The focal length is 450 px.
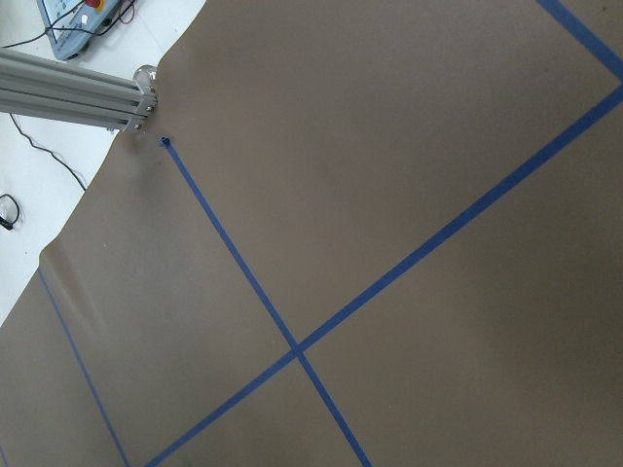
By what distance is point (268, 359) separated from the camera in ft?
1.738

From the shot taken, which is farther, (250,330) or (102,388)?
(102,388)

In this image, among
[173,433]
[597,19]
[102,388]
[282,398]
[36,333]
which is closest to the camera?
[597,19]

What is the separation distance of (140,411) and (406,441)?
1.378 ft

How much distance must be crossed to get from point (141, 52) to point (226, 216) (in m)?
0.412

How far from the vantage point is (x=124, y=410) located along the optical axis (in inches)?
27.22

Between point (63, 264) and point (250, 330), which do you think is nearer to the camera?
point (250, 330)

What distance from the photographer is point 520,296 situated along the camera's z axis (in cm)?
37.7

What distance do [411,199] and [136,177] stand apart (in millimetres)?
408

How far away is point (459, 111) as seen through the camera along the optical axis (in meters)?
0.394

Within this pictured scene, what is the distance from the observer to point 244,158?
529 millimetres

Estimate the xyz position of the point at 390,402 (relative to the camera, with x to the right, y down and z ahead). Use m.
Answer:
(0.078, 0.169, 0.448)

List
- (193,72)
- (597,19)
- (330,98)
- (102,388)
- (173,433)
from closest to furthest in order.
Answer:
(597,19) → (330,98) → (193,72) → (173,433) → (102,388)

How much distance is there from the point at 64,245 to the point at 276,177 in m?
0.456

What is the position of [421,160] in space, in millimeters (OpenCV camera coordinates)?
(100, -67, 416)

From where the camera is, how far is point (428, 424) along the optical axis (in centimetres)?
42.8

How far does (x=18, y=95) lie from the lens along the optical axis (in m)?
0.476

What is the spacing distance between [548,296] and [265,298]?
29.6 centimetres

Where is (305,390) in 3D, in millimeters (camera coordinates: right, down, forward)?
(-8, 177, 503)

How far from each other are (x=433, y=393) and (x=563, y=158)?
23.6cm

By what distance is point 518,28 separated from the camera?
365mm

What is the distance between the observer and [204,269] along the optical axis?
0.578m

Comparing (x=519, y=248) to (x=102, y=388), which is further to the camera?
(x=102, y=388)
